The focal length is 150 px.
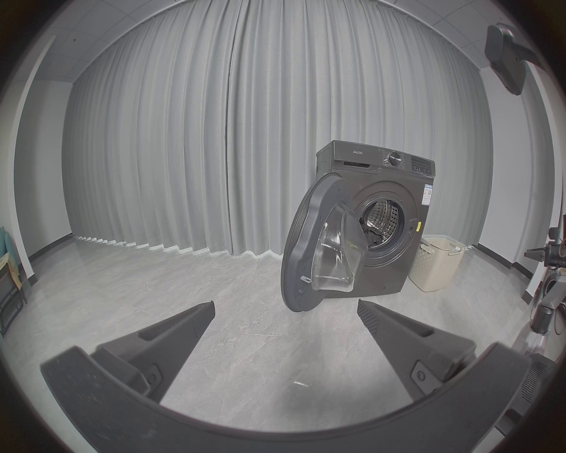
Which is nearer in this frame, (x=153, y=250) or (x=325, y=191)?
(x=325, y=191)

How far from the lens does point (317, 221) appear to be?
1.109 ft

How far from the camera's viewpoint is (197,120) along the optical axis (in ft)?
3.15

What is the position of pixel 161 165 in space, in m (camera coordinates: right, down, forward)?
(-1.070, -0.539, 1.081)

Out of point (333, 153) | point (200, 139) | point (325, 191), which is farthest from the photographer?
point (200, 139)

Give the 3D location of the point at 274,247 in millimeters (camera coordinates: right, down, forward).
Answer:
(-67, 183, 1319)

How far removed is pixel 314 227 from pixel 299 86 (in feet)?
3.85

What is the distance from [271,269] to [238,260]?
12.16 inches

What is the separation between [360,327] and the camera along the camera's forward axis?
0.64 meters

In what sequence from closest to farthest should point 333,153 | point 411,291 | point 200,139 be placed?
1. point 333,153
2. point 411,291
3. point 200,139

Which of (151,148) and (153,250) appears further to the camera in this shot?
(153,250)

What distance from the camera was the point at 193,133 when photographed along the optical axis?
994 millimetres

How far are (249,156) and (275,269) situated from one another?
2.842ft

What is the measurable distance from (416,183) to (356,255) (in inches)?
22.79

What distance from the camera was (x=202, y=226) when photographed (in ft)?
4.17

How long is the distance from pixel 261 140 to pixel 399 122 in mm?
1158

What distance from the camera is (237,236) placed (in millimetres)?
1259

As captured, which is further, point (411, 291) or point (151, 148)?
point (151, 148)

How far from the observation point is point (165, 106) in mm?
885

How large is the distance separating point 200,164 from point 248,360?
1302mm

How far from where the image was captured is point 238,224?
4.059 feet

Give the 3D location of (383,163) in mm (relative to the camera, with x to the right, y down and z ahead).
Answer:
(444, -275, 571)

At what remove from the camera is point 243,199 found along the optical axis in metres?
1.20
